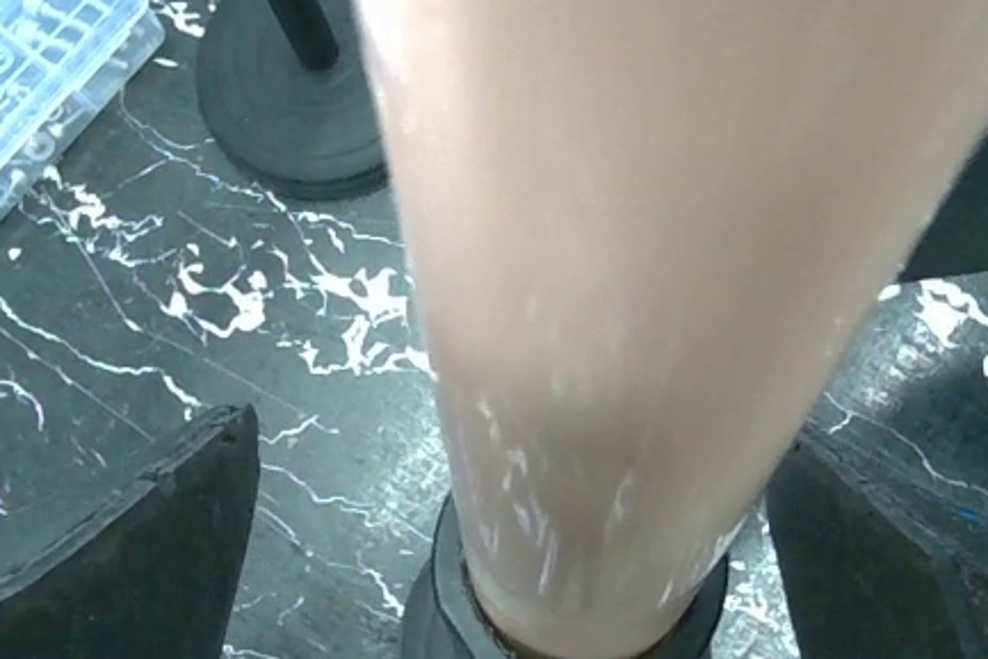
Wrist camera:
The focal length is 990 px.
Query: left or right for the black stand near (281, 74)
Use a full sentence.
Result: Compared with the jaws, the black stand near (281, 74) is off to the left.
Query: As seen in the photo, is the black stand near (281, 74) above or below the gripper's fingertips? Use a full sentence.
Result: The black stand near (281, 74) appears above the gripper's fingertips in the photo.
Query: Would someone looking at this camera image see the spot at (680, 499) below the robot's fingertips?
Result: Yes.
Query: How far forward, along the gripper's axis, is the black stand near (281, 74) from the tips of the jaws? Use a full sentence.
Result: The forward distance from the fingertips along the gripper's pointing direction to the black stand near (281, 74) is 9.9 in.
